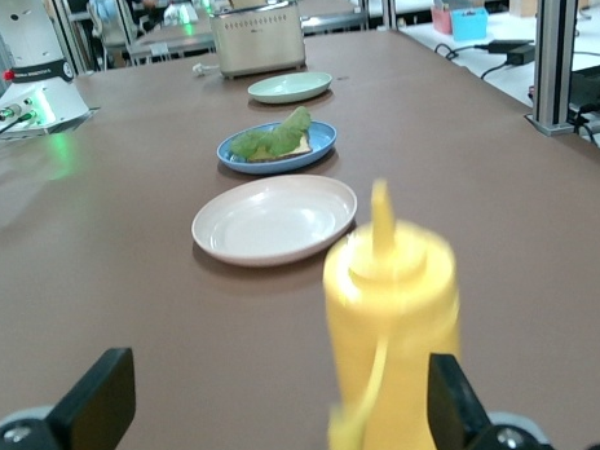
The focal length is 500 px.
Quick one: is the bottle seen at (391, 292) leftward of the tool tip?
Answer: no
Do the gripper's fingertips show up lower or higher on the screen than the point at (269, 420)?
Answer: higher
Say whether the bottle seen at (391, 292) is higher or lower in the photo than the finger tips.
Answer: higher
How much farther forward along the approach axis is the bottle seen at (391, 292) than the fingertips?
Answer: about 47 mm
